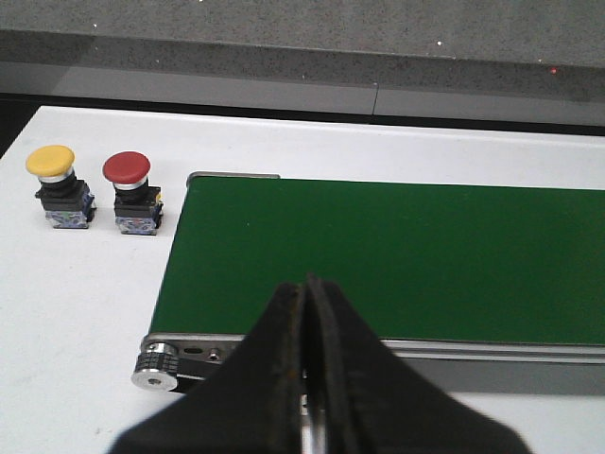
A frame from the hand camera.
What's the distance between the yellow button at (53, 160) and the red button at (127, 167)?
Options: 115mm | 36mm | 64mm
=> 64mm
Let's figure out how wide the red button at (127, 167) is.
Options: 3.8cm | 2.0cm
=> 3.8cm
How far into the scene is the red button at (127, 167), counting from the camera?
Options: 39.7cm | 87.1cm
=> 39.7cm
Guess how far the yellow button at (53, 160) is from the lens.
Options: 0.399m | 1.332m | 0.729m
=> 0.399m
